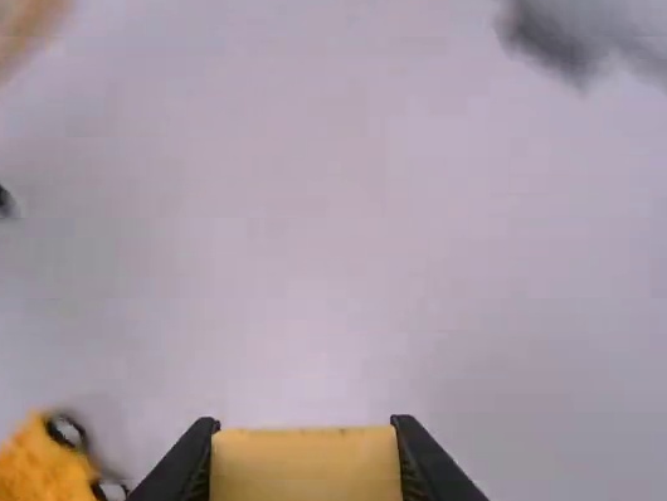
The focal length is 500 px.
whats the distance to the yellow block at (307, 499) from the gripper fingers 1.5 cm
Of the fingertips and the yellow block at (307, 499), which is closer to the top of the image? the fingertips
